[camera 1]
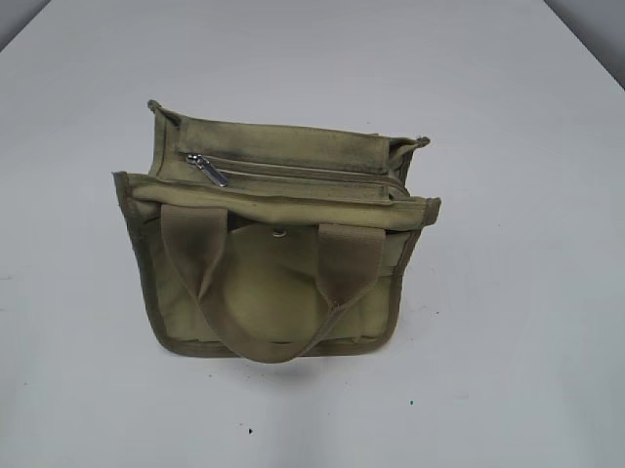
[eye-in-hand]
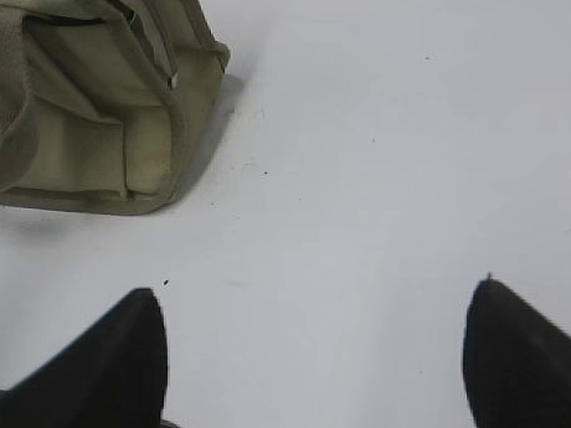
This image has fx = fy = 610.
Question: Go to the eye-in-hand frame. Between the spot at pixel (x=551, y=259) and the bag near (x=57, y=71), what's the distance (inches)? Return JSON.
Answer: {"value_in": 13.3}

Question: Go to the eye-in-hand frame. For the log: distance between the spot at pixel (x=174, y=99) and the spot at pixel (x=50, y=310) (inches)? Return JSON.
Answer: {"value_in": 6.7}

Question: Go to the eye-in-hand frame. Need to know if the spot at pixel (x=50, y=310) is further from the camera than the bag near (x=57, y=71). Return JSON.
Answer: {"value": true}

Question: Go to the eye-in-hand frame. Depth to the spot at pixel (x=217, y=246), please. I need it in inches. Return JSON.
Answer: {"value_in": 17.5}

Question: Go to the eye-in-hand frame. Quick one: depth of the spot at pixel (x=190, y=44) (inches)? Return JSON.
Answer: {"value_in": 18.8}

